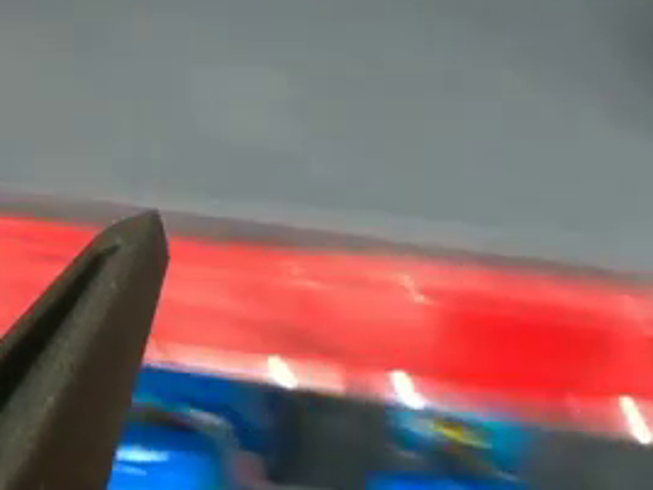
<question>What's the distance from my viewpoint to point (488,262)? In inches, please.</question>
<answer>7.8in</answer>
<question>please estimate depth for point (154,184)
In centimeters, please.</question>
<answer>23.1cm</answer>
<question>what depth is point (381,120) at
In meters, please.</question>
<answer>0.238m</answer>
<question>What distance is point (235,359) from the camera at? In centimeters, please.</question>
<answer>23.1cm</answer>
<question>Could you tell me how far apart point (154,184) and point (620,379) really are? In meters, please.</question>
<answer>0.137m</answer>
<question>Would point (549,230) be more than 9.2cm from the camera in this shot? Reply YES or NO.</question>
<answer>YES</answer>
